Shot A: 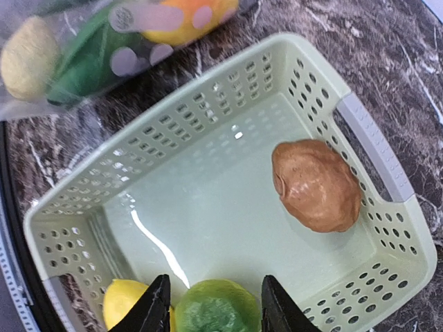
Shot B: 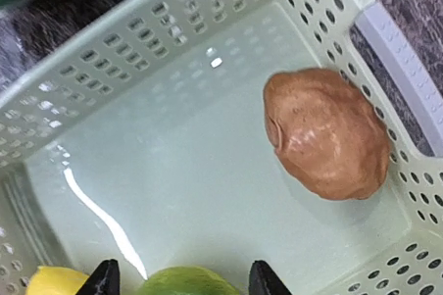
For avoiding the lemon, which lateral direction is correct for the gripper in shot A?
right
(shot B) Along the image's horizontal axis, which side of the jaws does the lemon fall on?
left
